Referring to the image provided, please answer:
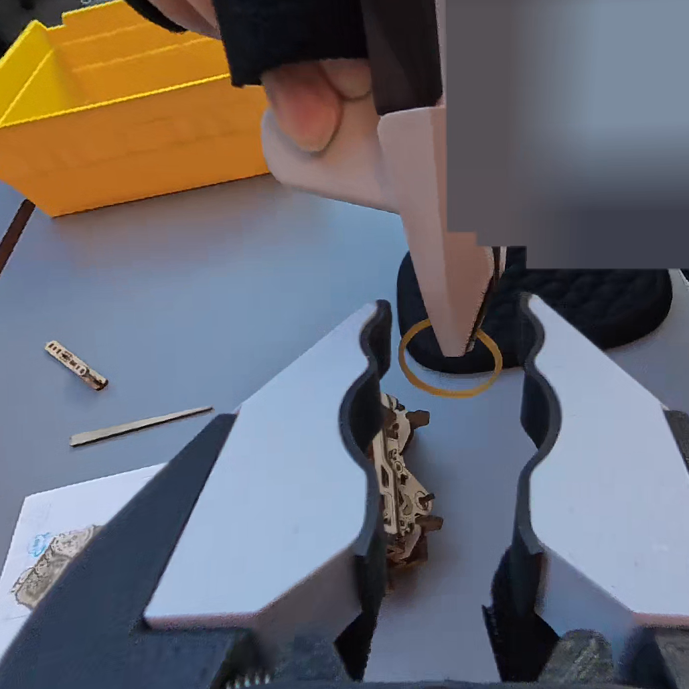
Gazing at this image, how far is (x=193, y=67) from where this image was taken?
2.193ft

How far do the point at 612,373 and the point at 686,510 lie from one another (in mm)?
33

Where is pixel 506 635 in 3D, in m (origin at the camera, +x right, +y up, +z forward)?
(0.081, -0.144, 0.252)

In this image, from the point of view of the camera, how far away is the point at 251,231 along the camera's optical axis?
0.507 metres

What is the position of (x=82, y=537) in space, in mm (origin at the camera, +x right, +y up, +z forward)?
(-156, -122, 380)

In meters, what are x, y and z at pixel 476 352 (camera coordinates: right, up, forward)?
(0.087, -0.006, 0.333)

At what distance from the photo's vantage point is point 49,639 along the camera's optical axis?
69 mm

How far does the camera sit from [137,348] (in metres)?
0.467

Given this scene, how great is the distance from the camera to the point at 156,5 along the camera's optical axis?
0.159 meters

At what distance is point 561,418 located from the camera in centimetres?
8.6

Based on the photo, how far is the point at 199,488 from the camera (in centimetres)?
8.6

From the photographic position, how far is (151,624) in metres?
0.069

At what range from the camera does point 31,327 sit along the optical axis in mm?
526
